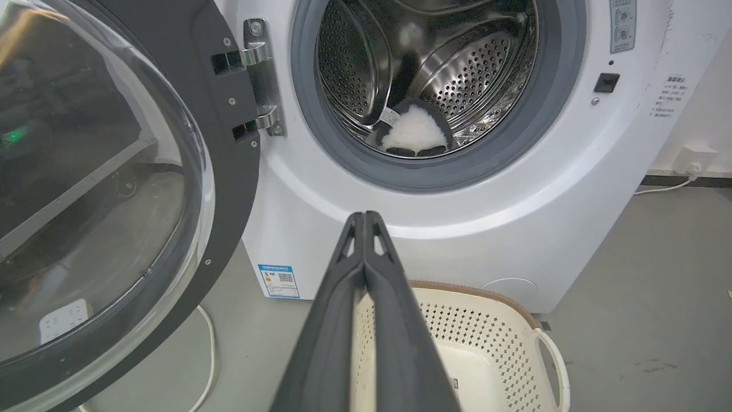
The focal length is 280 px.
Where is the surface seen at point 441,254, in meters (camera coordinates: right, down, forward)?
(0.138, 0.099, 0.479)

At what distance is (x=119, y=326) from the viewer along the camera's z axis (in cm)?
24.2

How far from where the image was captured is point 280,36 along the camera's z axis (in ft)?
1.064

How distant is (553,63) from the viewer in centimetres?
31.7

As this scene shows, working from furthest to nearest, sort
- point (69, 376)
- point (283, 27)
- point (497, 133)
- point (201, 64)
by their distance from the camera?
point (497, 133)
point (283, 27)
point (201, 64)
point (69, 376)

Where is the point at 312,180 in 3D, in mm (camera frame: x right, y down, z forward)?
(-78, -27, 438)

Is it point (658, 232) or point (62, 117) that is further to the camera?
point (658, 232)

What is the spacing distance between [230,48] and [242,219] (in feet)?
0.660

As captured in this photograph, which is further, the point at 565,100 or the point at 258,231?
the point at 258,231

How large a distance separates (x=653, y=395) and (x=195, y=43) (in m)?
0.864

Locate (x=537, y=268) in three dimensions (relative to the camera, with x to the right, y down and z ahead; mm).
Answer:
(309, 125, 481)

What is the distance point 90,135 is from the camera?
0.732 ft

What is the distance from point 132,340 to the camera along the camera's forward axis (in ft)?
0.710

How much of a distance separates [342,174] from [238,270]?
443mm

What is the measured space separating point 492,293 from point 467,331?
0.106 meters

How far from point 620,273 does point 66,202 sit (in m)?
1.016

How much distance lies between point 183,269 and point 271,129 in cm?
22.0

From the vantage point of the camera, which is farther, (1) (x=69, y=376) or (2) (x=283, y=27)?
(2) (x=283, y=27)

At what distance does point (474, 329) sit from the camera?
0.514 m

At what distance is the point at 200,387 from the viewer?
1.633 ft

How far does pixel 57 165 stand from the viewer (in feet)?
0.715

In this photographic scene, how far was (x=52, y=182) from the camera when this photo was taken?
8.67 inches

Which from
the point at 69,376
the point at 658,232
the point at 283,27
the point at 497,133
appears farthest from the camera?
the point at 658,232
